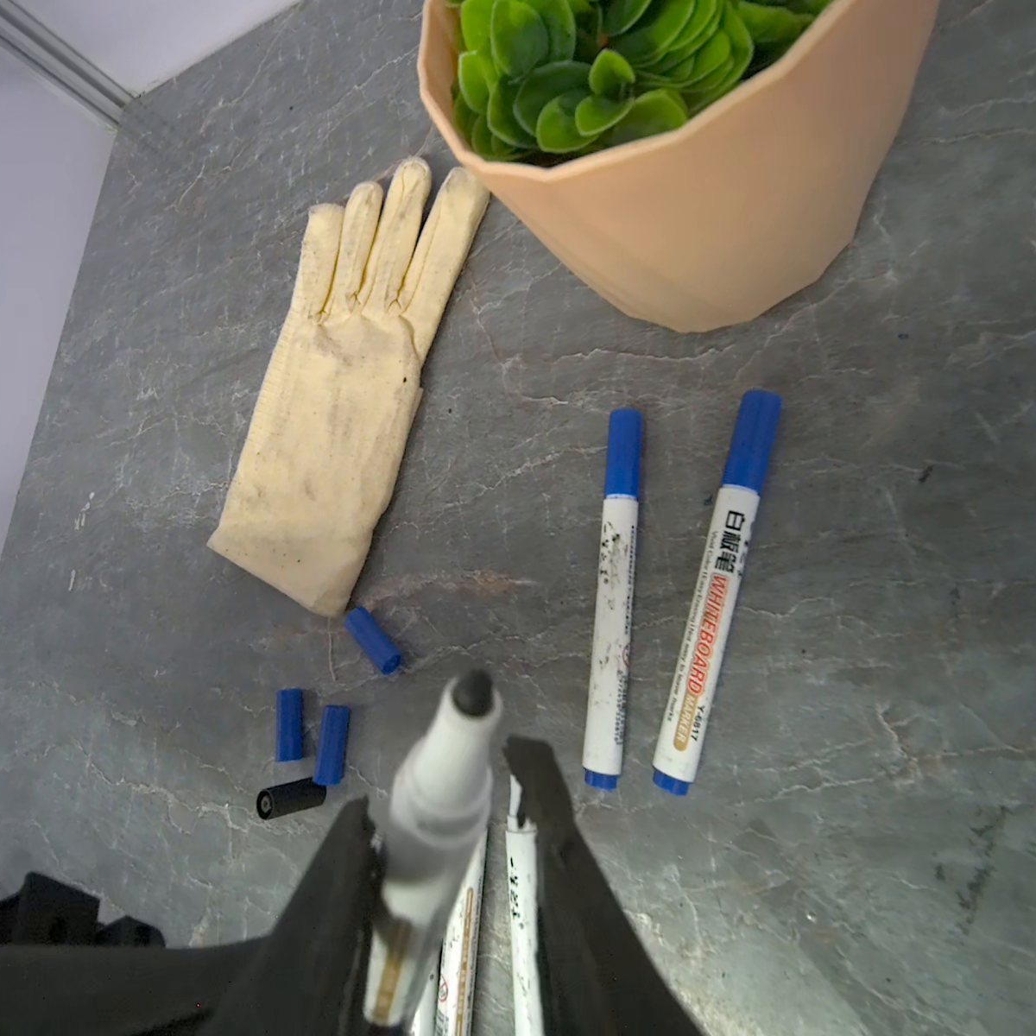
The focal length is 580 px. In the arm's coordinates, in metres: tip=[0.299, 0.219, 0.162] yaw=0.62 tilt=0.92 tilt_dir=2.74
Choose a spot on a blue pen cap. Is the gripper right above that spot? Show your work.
Blue pen cap: pixel (762, 404)
Where the gripper would land: (447, 830)
Error right in the image: about 0.045 m
Error up in the image: about 0.110 m
Image right, in the arm's axes = (cos(yaw), sin(yaw)) = (cos(0.62), sin(0.62)) = (0.814, 0.581)
Image up, in the arm's axes = (-sin(yaw), cos(yaw)) = (-0.581, 0.814)
Move = error right * image right + error up * image up = 0.045 * (0.814, 0.581) + 0.110 * (-0.581, 0.814) = (-0.027, 0.116) m
Target = tip + move = (0.299, 0.219) + (-0.027, 0.116) = (0.272, 0.335) m
Distance to move = sqrt((-0.027)^2 + 0.116^2) = 0.119 m
Lined up (within 0.02 m)? 0.119 >= 0.02, so no
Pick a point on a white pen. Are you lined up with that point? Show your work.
White pen: pixel (618, 541)
Where the gripper would land: (447, 830)
Error right in the image: about -0.010 m (measured in the arm's xy plane; from this camera angle, the point appears right of the landing spot)
Error up in the image: about 0.070 m
Image right, in the arm's axes = (cos(yaw), sin(yaw)) = (cos(0.62), sin(0.62)) = (0.814, 0.581)
Image up, in the arm's axes = (-sin(yaw), cos(yaw)) = (-0.581, 0.814)
Move = error right * image right + error up * image up = -0.010 * (0.814, 0.581) + 0.070 * (-0.581, 0.814) = (-0.049, 0.051) m
Target = tip + move = (0.299, 0.219) + (-0.049, 0.051) = (0.250, 0.270) m
Distance to move = sqrt((-0.049)^2 + 0.051^2) = 0.071 m
Lined up (within 0.02 m)? 0.071 >= 0.02, so no
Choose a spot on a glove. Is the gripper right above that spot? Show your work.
Glove: pixel (313, 483)
Where the gripper would land: (447, 830)
Error right in the image: about -0.189 m
Error up in the image: about 0.125 m
Image right, in the arm's axes = (cos(yaw), sin(yaw)) = (cos(0.62), sin(0.62)) = (0.814, 0.581)
Image up, in the arm's axes = (-sin(yaw), cos(yaw)) = (-0.581, 0.814)
Move = error right * image right + error up * image up = -0.189 * (0.814, 0.581) + 0.125 * (-0.581, 0.814) = (-0.226, -0.008) m
Target = tip + move = (0.299, 0.219) + (-0.226, -0.008) = (0.073, 0.211) m
Distance to move = sqrt((-0.226)^2 + (-0.008)^2) = 0.226 m
Lined up (within 0.02 m)? 0.226 >= 0.02, so no
